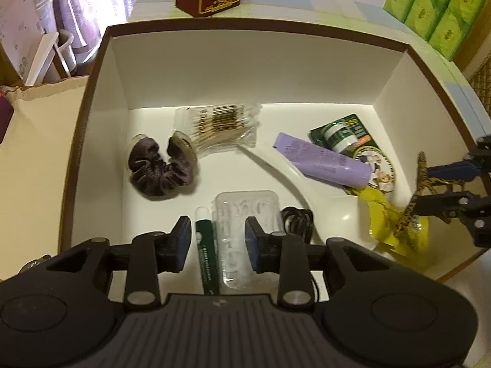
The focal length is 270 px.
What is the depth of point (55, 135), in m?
0.603
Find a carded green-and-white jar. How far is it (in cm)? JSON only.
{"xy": [340, 134], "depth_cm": 27.1}
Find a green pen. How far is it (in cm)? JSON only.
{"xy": [206, 251], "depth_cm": 20.9}
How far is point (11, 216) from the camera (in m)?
0.479
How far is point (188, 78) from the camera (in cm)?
27.1
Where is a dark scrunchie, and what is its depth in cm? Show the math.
Pixel: (160, 170)
Endpoints: (128, 169), (197, 163)
Size in the image = √((197 − 128)² + (169 − 163)²) = 69 px
Real size ≈ 6.2 cm
Distance from the camera = focal length × real size / size in the image = 270 × 6.2 / 69 = 24.3 cm
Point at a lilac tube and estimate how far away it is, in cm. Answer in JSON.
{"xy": [324, 161], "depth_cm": 26.1}
